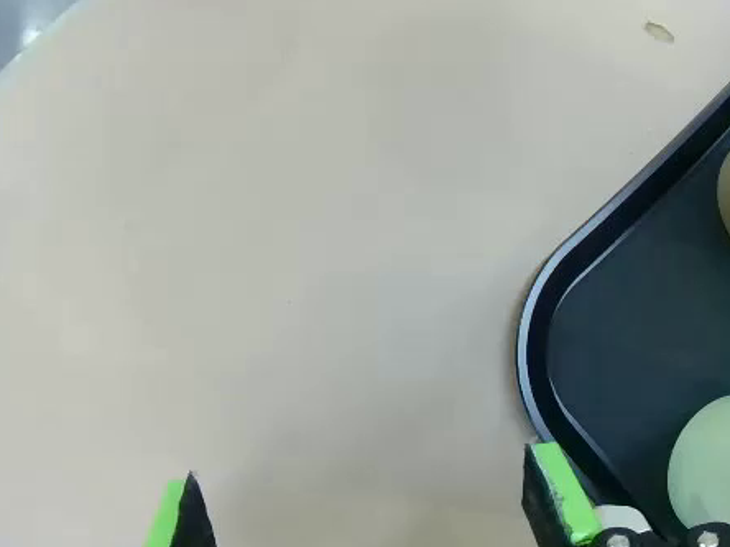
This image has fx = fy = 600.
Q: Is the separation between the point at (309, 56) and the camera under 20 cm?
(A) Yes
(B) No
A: B
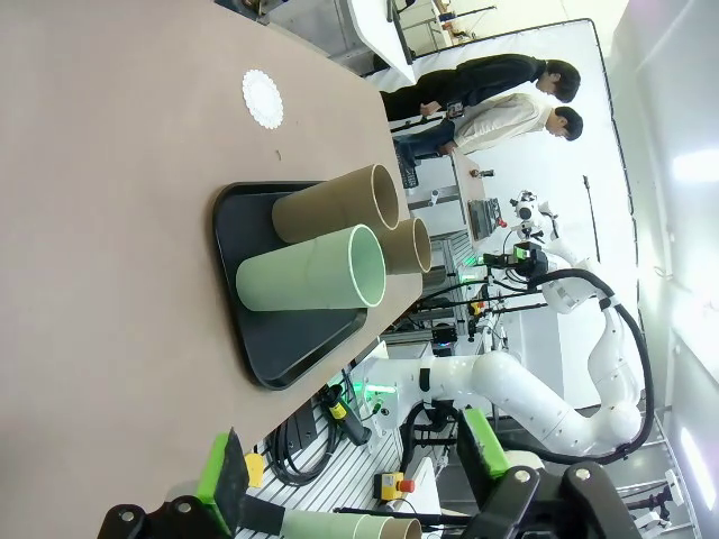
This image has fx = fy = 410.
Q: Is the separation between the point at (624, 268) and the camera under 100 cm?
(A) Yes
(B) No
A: B
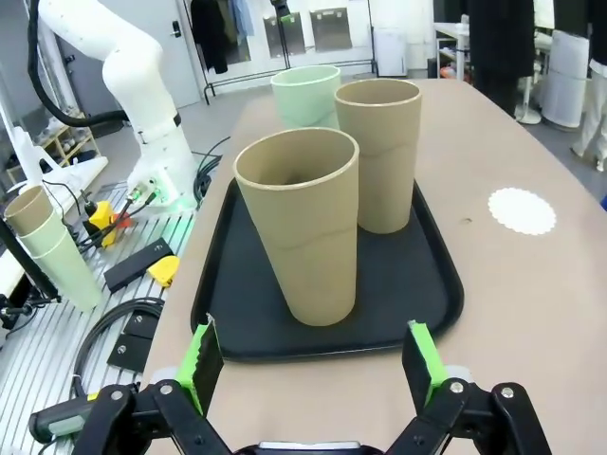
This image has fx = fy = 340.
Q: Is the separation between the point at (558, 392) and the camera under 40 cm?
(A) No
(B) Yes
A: B
